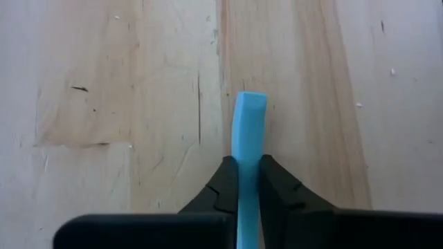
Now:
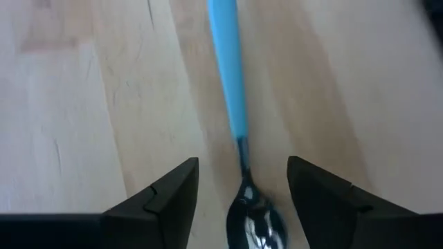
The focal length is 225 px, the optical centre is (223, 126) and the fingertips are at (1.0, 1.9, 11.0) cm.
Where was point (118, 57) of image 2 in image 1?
[152, 171]
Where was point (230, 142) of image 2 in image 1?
out of view
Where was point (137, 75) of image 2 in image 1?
[170, 198]
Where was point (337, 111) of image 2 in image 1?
out of view
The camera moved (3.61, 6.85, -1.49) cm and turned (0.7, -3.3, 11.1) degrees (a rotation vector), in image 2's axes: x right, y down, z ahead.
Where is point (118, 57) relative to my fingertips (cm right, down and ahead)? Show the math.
Same point in image 1: (152, 171)
Lens distortion: small
Corrected for the turn = (152, 171) rotated by (-0.7, 3.3, -11.1) degrees = (176, 185)
Disparity in y = 185 - 57 = 128 px
Pixels from centre = 185 - 126 = 59 px
Depth = (focal length × move down - pixels from centre × move ahead) / disparity = (225 × 6.85 - 59 × (-1.49)) / 128 = (1541.25 - (-87.91)) / 128 = 1629.16 / 128 = 12.7 cm
Right of the camera = (x - centre x) × depth / focal length = (118 - 223) × 12.7 / 225 = -5.9 cm
Down from the camera = (y - centre y) × depth / focal length = (57 - 126) × 12.7 / 225 = -3.9 cm
From the fingertips = (right, down, depth) - fingertips = (-5.9, -3.9, 12.7) - (1.0, 1.9, 11.0) = (-6.9, -5.8, 1.7) cm
Between the fingers? no
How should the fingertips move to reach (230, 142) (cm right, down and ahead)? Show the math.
Same point in image 1: out of view, so can't triangulate
Estimated depth ≈ 11.9 cm
Right of the camera = (x - centre x) × depth / focal length = (230 - 223) × 11.9 / 225 = 0.4 cm
Down from the camera = (y - centre y) × depth / focal length = (142 - 126) × 11.9 / 225 = 0.8 cm
From the fingertips = (right, down, depth) - fingertips = (0.4, 0.8, 11.9) - (1.0, 1.9, 11.0) = (-0.6, -1.1, 0.9) cm
Between the fingers? maybe
